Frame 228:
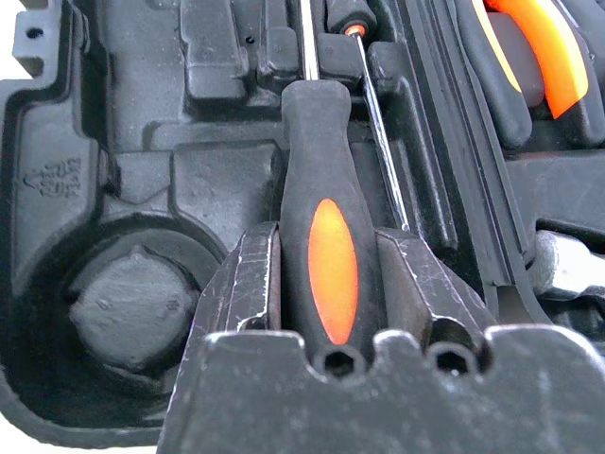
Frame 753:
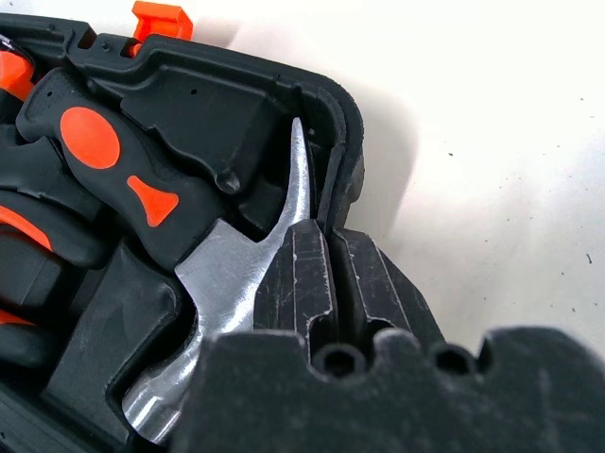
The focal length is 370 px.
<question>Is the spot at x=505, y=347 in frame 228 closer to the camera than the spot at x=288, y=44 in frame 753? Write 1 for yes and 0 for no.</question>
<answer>1</answer>
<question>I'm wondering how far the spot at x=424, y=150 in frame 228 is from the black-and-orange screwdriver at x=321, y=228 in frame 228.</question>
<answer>6.2cm</answer>
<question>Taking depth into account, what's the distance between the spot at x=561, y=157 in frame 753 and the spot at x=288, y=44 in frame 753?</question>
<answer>11.3cm</answer>
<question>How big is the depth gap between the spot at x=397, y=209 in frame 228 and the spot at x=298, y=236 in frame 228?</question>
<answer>3.6cm</answer>
